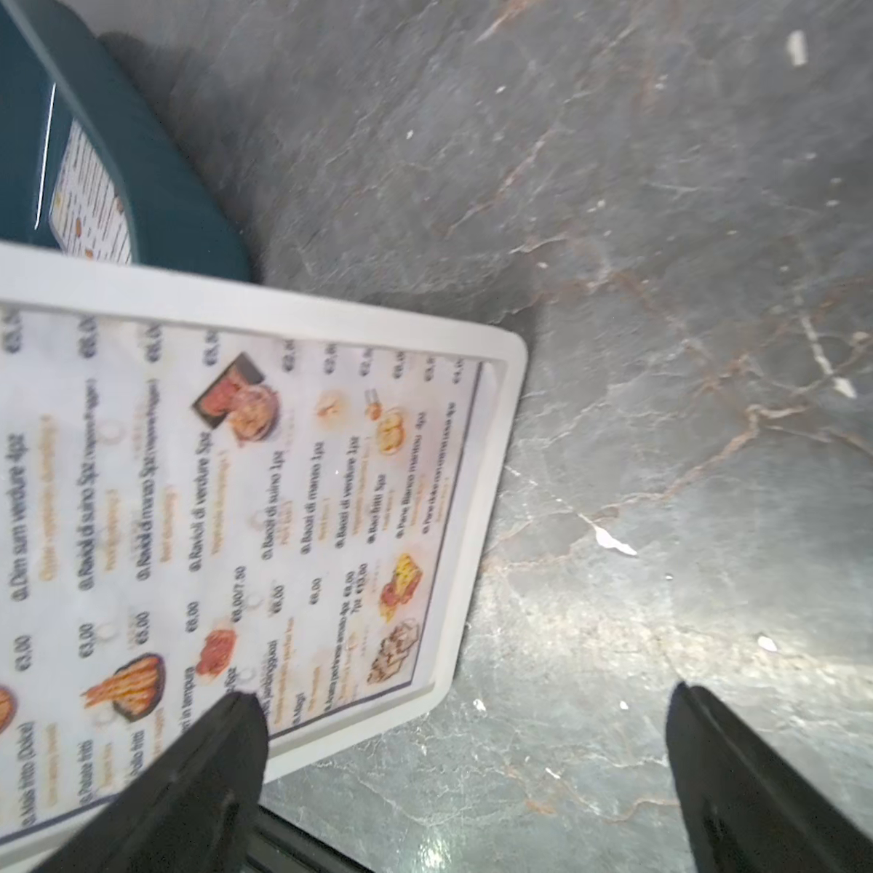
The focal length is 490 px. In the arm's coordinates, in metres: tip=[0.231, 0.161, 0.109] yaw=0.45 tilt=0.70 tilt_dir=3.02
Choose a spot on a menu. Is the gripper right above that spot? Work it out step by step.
Menu: at (109, 519)
Going straight down, the gripper lands at: (632, 557)
Gap right in the picture ≈ -0.091 m
Gap up in the picture ≈ 0.026 m
Picture right, in the arm's axes = (cos(yaw), sin(yaw)) = (cos(0.45), sin(0.45)) = (0.900, 0.435)
Picture up, in the arm's axes = (-sin(yaw), cos(yaw)) = (-0.435, 0.900)
Move = gap right * picture right + gap up * picture up = -0.091 * (0.900, 0.435) + 0.026 * (-0.435, 0.900) = (-0.093, -0.016) m
New position = tip + move = (0.231, 0.161) + (-0.093, -0.016) = (0.138, 0.145) m
Length of the move = sqrt((-0.093)^2 + (-0.016)^2) = 0.094 m
Lined up (within 0.02 m)? 0.094 >= 0.02, so no
